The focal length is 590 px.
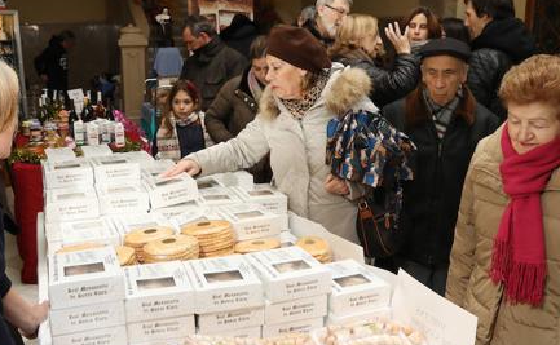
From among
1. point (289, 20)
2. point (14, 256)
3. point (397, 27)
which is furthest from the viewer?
point (289, 20)

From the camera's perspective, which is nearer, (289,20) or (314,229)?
(314,229)

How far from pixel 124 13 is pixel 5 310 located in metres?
10.4

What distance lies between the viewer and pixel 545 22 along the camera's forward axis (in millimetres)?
6868

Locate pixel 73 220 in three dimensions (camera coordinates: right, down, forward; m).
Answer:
(-0.73, 0.17, 2.04)

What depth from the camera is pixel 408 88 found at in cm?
300

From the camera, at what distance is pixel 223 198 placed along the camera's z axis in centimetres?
224

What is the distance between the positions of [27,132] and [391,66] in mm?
3231

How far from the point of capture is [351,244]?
188cm

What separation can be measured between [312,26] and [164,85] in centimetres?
195

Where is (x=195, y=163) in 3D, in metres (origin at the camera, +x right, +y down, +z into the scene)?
(-0.35, -0.04, 2.42)

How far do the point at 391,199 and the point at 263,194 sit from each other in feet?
1.74

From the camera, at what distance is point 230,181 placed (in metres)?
2.49

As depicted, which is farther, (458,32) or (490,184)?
(458,32)

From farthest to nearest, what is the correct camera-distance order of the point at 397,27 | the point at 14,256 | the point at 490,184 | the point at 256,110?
the point at 14,256 → the point at 256,110 → the point at 397,27 → the point at 490,184

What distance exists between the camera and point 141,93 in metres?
8.82

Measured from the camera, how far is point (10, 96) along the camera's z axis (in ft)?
4.23

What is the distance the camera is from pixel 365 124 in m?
2.27

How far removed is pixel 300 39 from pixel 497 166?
891mm

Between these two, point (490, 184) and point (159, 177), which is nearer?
point (490, 184)

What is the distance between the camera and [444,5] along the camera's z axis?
7940 millimetres

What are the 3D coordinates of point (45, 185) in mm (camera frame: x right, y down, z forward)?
(-939, 52, 2317)

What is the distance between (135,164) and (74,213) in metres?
0.31
